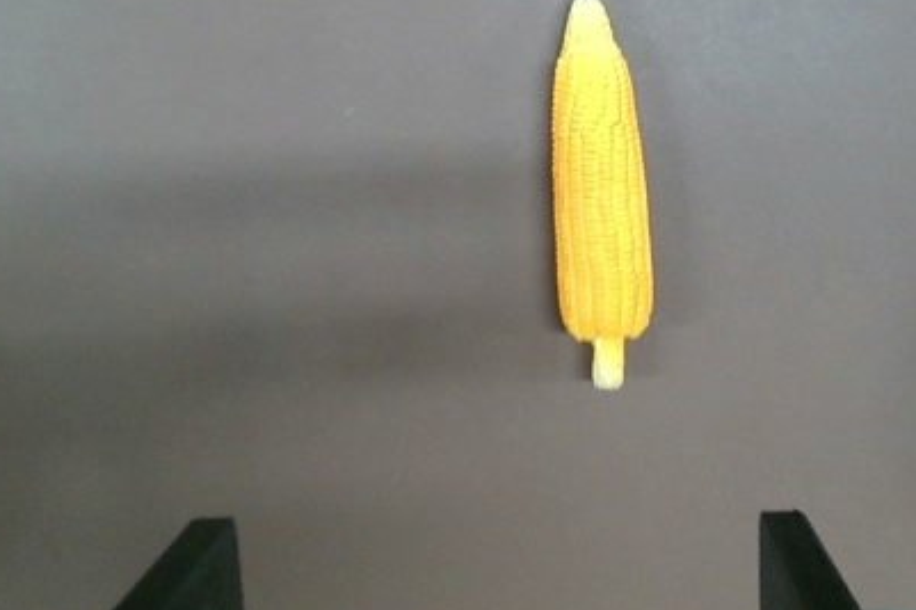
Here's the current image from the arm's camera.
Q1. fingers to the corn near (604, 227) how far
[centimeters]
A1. 28.5 centimetres

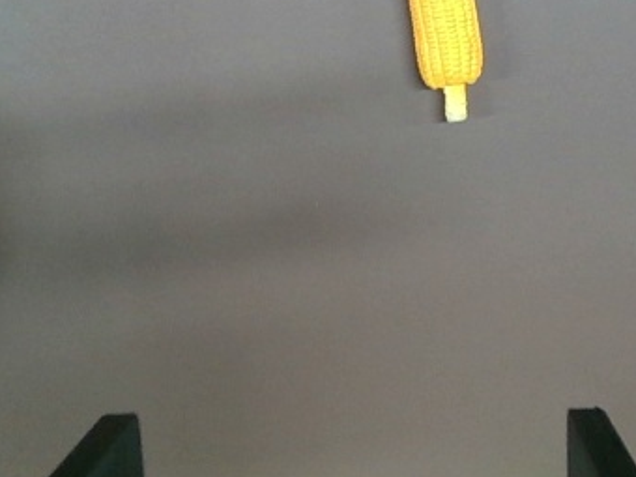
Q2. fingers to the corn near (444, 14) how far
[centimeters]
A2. 40.6 centimetres

